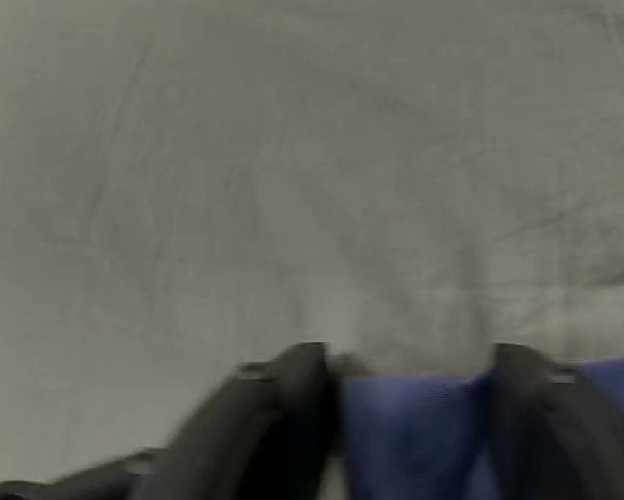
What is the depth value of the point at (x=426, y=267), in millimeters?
about 120 mm
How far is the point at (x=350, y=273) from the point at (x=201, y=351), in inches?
about 1.9 in
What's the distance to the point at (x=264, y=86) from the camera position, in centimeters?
about 15.9 cm
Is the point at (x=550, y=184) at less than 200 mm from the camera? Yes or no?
yes
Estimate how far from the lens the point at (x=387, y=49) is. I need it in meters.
about 0.153 m
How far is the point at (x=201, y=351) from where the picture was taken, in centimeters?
about 12.6 cm
